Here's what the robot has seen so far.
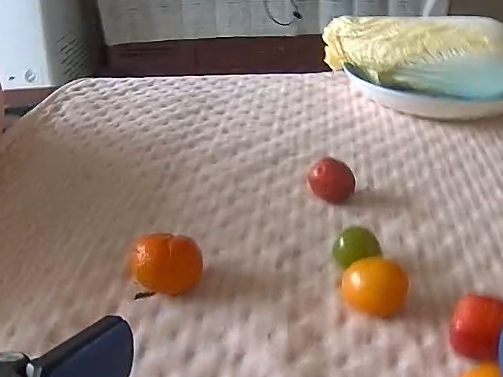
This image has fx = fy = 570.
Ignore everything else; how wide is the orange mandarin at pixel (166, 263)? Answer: Something like 4.2cm.
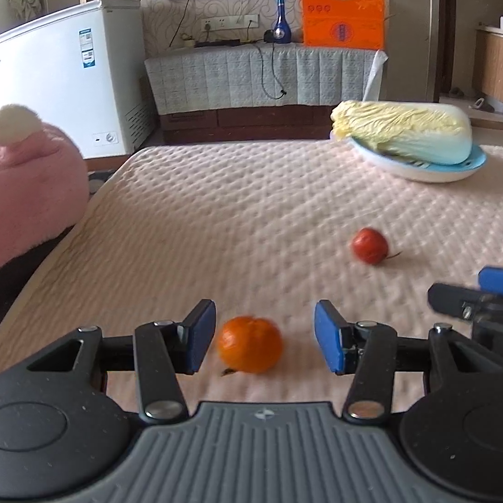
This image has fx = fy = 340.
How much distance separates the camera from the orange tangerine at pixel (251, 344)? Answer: The camera is 19.1cm from the orange tangerine at pixel (251, 344).
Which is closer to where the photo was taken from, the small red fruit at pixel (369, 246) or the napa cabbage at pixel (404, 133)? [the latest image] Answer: It looks like the small red fruit is nearer.
